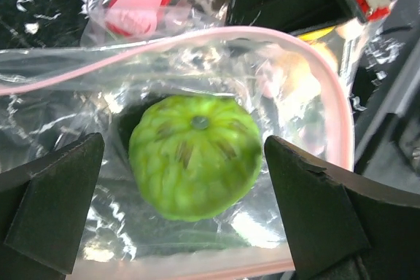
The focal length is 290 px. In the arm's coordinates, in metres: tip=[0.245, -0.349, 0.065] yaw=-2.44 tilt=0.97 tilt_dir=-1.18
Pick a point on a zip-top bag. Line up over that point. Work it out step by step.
Zip-top bag: at (41, 97)
Spot straight below the gripper: (184, 144)
Offset right in the picture ≈ -0.070 m
Offset up in the picture ≈ 0.025 m
Picture right, in the arm's axes = (cos(yaw), sin(yaw)) = (cos(-2.44), sin(-2.44)) = (-0.764, -0.645)
Picture up, in the arm's axes = (-sin(yaw), cos(yaw)) = (0.645, -0.764)
Move = offset right × picture right + offset up × picture up = -0.070 × (-0.764, -0.645) + 0.025 × (0.645, -0.764) = (0.070, 0.026) m
Goal = tip + move = (0.245, -0.349) + (0.070, 0.026) = (0.315, -0.323) m
Length of the move = √(0.070² + 0.026²) = 0.075 m
Lined up before the move (within 0.02 m)? 0.075 ≥ 0.02, so no
